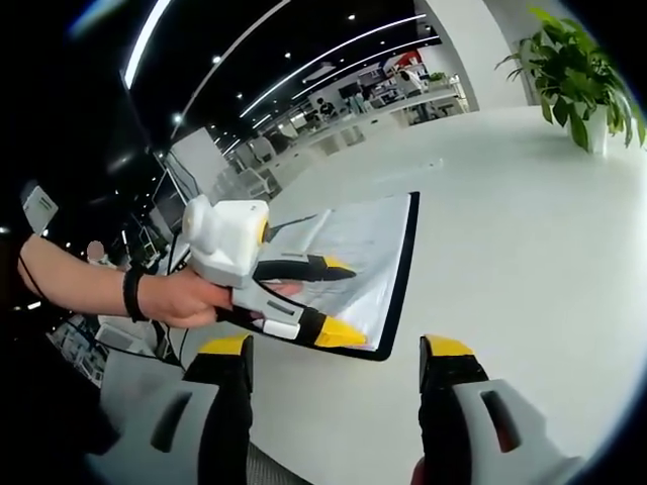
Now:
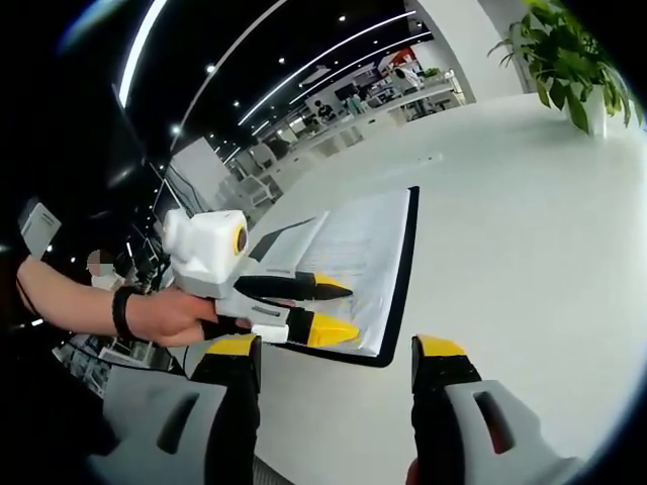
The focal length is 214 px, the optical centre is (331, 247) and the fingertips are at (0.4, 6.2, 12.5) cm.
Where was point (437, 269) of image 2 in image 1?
[434, 271]
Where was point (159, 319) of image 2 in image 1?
[171, 302]
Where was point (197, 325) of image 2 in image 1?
[211, 311]
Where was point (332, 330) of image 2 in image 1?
[340, 335]
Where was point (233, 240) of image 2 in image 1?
[258, 233]
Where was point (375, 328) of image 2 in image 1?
[375, 324]
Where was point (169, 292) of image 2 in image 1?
[184, 277]
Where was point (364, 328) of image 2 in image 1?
[363, 324]
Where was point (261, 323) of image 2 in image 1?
[274, 320]
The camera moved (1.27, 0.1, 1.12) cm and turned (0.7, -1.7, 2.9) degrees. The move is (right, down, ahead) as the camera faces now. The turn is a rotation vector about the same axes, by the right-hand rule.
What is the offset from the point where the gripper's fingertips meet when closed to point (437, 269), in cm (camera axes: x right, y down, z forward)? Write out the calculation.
Match in image 1: (434, 271)
Lens distortion: small
Without the rotation = (434, 271) rotated by (-0.7, 1.7, -2.9) degrees = (443, 269)
Shift in x = 443 - 437 = 6 px, too small to triangulate
Depth by eye ~ 21.6 cm
Right of the camera ~ 11.7 cm
Down from the camera ~ 2.5 cm
Offset = (right, down, depth) - fingertips = (11.7, 2.5, 21.6) - (0.4, 6.2, 12.5) = (11.3, -3.7, 9.1) cm
Between the fingers? no
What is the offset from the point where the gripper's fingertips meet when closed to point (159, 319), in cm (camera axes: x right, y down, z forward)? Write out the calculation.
Match in image 1: (171, 302)
Lens distortion: too large to triangulate
Depth by eye ~ 15.4 cm
Right of the camera ~ -17.4 cm
Down from the camera ~ 7.4 cm
Offset = (right, down, depth) - fingertips = (-17.4, 7.4, 15.4) - (0.4, 6.2, 12.5) = (-17.8, 1.2, 2.9) cm
Between the fingers? no
